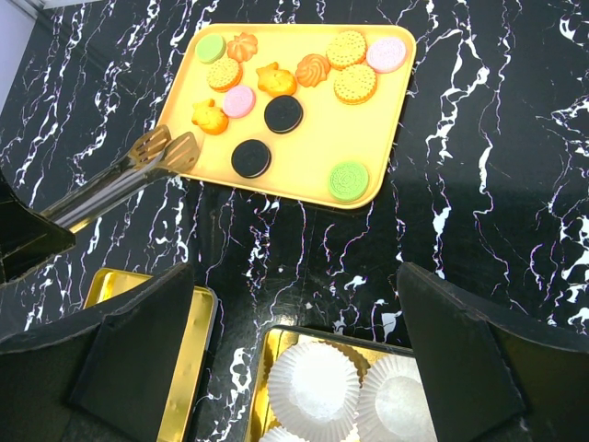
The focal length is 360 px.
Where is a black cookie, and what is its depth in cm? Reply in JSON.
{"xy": [282, 114], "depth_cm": 42.4}
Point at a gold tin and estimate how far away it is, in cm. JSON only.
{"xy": [363, 359], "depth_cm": 31.7}
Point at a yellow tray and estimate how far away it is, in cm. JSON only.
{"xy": [336, 133], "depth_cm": 40.5}
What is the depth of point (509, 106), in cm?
35.6
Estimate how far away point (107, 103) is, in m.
0.539
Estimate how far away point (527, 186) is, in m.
0.333
